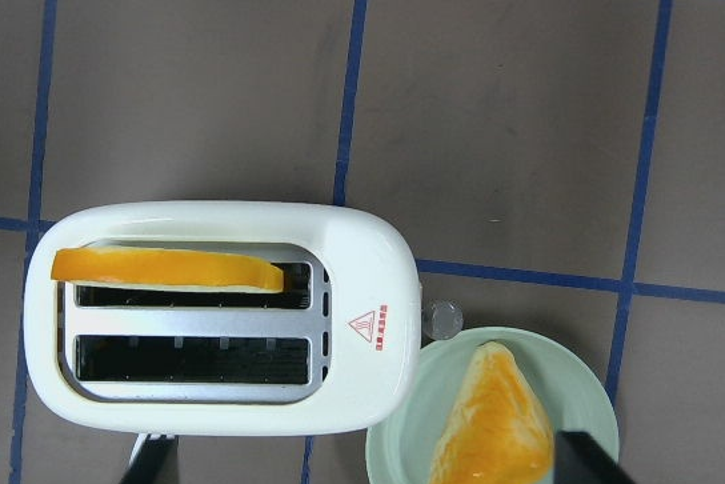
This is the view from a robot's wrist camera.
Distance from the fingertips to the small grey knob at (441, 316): 210mm.
